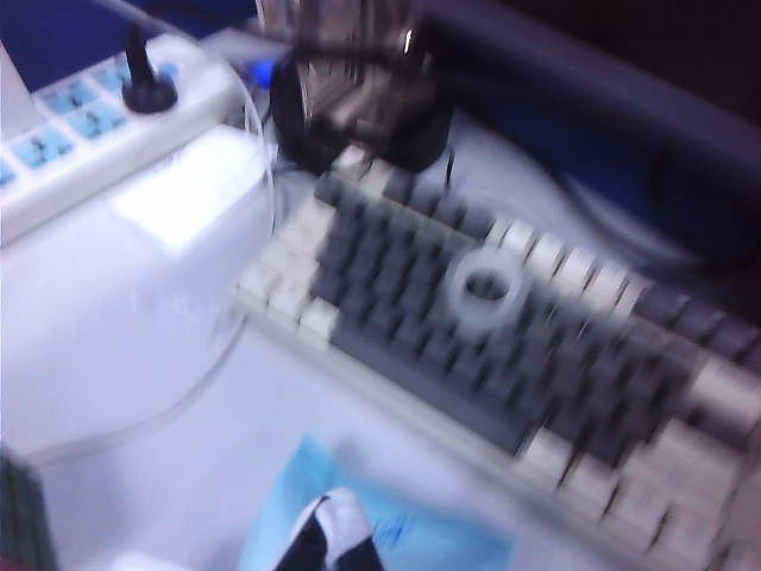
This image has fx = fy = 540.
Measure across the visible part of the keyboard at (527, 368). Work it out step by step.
True span ≈ 13.9 cm
Edges: (480, 466), (584, 251)
Span in pixels = √((584 − 480)² + (466 − 251)²) = 239 px
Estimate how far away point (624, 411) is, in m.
0.280
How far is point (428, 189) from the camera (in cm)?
35.4
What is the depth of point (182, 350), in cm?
33.5
